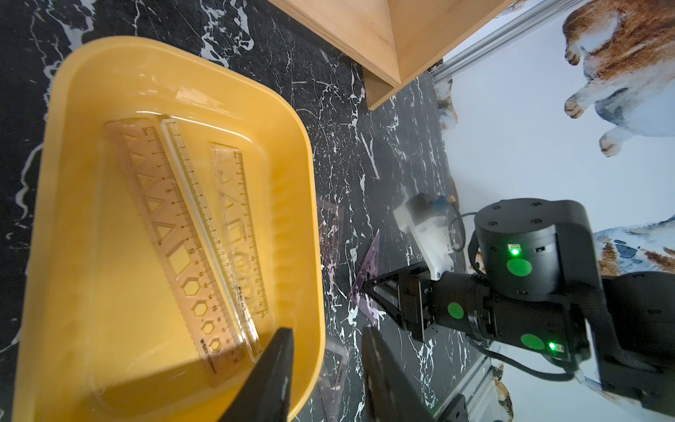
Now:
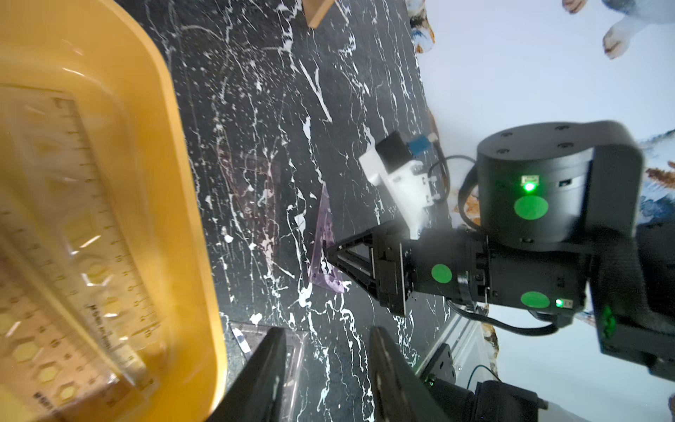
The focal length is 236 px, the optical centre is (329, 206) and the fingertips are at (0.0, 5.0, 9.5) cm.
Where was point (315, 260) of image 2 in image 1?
[360, 288]
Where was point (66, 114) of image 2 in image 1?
[237, 162]
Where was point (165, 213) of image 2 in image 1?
[285, 233]
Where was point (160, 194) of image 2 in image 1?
[284, 220]
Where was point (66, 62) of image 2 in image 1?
[244, 131]
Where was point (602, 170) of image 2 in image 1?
[566, 240]
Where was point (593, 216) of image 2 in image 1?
[569, 273]
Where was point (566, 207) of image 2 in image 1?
[546, 267]
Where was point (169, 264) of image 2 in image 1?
[278, 269]
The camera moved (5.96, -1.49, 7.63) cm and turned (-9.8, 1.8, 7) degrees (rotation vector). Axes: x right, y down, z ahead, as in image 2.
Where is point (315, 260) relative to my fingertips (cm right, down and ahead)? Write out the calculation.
Same point in image 1: (360, 288)
Lens distortion: small
With the camera's turn undone = (360, 288) rotated by (9.8, -1.8, -7) degrees = (358, 241)
Parallax in x = 358 - 315 = 43 px
Pixels from centre = 358 - 329 = 29 px
Depth = (focal length * move right - pixels from centre * move ahead) / parallax = (236 * 5.96 - 29 * 7.63) / 43 = (1406.56 - 221.27) / 43 = 1185.29 / 43 = 27.6 cm
Right of the camera ≈ -1.7 cm
Down from the camera ≈ 5.9 cm
From the fingertips = (right, down, depth) - fingertips = (-1.7, 5.9, 27.6) - (0.0, 5.0, 9.5) = (-1.7, 0.9, 18.1) cm
Between the fingers? no
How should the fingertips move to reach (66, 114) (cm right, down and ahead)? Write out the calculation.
Same point in image 1: (237, 162)
Lens distortion: small
With the camera's turn undone = (237, 162) rotated by (9.8, -1.8, -7) degrees = (216, 131)
Parallax in x = 216 - 66 = 150 px
Pixels from centre = 216 - 329 = -113 px
Depth = (focal length * move right - pixels from centre * move ahead) / parallax = (236 * 5.96 - (-113) * 7.63) / 150 = (1406.56 - (-862.19)) / 150 = 2268.75 / 150 = 15.1 cm
Right of the camera ≈ -16.9 cm
Down from the camera ≈ -5.5 cm
From the fingertips = (right, down, depth) - fingertips = (-16.9, -5.5, 15.1) - (0.0, 5.0, 9.5) = (-16.9, -10.5, 5.6) cm
Between the fingers? no
